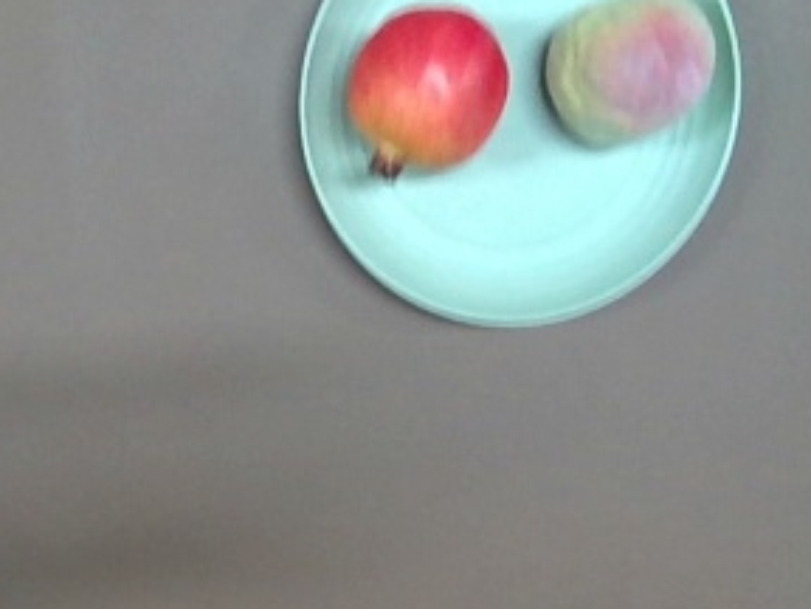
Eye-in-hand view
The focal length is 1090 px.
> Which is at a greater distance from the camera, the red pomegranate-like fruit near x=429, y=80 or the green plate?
The green plate.
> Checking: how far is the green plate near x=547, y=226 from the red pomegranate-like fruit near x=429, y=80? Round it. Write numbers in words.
Thirteen centimetres.
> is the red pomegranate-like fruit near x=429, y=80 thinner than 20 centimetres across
Yep.
